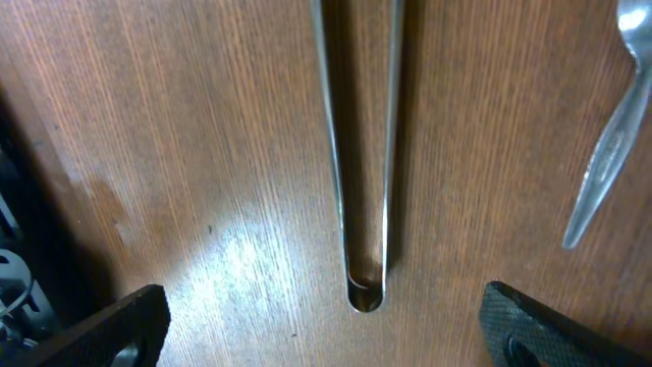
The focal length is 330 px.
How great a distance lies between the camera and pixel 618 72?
0.420 feet

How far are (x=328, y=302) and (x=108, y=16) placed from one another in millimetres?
190

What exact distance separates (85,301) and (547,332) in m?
0.277

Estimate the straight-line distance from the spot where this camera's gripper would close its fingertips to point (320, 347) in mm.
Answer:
153

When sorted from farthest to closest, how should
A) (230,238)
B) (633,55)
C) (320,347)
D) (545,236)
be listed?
(320,347)
(230,238)
(545,236)
(633,55)

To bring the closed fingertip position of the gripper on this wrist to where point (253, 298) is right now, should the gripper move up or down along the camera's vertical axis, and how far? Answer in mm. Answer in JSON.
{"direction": "down", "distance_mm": 41}

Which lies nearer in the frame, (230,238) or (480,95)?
(480,95)

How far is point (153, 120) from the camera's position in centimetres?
16.9

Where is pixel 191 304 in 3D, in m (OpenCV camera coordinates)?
(-0.094, 0.083, 0.228)

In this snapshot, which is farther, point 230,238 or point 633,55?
point 230,238

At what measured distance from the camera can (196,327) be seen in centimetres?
23.9

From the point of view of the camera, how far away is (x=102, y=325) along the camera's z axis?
6.9 cm

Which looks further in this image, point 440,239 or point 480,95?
point 440,239

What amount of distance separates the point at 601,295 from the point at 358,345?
14.2cm

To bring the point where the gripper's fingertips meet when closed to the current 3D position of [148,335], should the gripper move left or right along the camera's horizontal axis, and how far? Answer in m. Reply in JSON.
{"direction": "left", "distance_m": 0.046}

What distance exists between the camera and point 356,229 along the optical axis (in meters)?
0.180

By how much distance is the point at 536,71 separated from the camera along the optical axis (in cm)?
13.2

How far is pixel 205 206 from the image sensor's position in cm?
18.8

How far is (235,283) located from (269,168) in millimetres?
88

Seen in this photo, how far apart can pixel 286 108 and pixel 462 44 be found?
8.0 cm

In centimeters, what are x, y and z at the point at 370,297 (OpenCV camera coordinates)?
(2.6, 6.8, 19.9)

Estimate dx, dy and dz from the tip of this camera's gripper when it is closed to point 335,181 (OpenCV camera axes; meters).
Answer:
(0.005, -0.035, 0.073)

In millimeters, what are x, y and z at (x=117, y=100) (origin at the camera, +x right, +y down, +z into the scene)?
(-107, -43, 167)

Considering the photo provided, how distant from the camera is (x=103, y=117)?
0.173m

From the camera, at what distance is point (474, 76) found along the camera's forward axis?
5.39 inches

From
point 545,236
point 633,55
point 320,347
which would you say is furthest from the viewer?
point 320,347

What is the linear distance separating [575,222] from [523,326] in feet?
0.367
